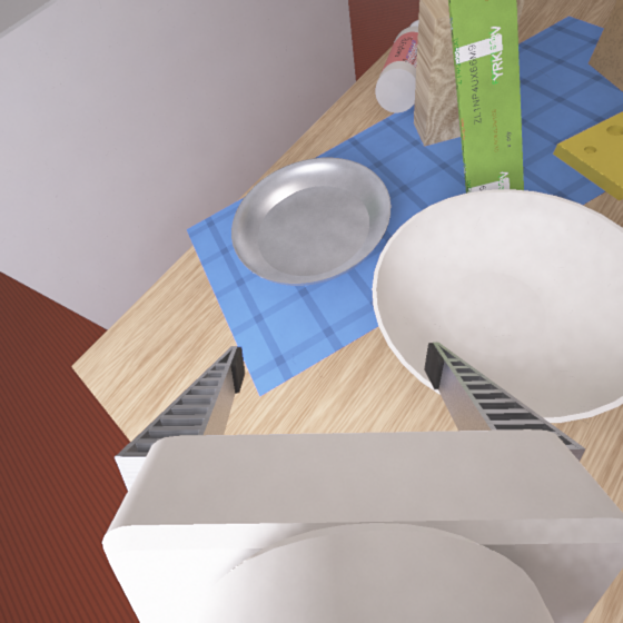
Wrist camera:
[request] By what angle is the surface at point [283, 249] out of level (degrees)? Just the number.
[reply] 0
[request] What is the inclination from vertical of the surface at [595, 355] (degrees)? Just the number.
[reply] 54
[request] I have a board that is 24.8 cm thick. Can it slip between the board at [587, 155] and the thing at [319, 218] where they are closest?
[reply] Nope
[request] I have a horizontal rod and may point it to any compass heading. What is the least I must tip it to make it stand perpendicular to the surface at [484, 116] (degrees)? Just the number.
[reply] 42
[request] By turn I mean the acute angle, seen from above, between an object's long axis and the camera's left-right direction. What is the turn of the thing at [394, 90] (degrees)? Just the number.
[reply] 70
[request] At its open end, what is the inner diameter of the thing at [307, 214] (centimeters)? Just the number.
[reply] 16.7
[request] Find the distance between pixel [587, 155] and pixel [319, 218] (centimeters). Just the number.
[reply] 26.5
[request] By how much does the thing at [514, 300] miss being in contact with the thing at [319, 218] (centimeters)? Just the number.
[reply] 2.3
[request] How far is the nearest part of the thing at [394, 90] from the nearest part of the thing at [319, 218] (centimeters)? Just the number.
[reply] 11.5
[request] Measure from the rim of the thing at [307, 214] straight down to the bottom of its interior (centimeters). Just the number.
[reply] 2.1
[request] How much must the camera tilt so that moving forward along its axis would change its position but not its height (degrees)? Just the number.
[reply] 60
